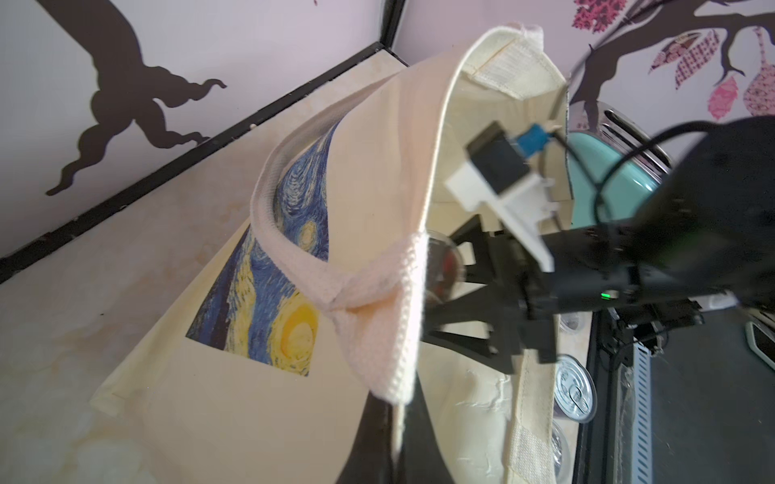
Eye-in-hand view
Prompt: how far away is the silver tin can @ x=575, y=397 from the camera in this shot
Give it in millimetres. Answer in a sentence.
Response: The image puts the silver tin can @ x=575, y=397 at a depth of 353 mm.

